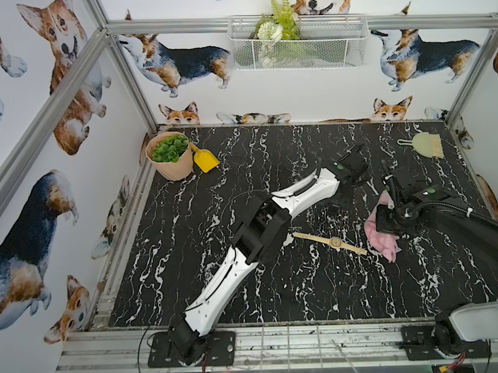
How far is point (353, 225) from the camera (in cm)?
96.5
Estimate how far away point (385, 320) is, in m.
0.807
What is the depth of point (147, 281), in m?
0.863
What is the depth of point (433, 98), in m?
1.205
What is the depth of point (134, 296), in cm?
83.6
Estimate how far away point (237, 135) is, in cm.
121.3
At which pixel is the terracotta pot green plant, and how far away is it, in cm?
(171, 153), 96.7 cm
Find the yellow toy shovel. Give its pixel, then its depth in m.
(204, 158), 1.120 m
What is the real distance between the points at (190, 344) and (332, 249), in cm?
43.7
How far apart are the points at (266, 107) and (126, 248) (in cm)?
67.7
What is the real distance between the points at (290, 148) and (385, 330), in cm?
64.3
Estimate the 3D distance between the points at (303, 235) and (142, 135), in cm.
74.9
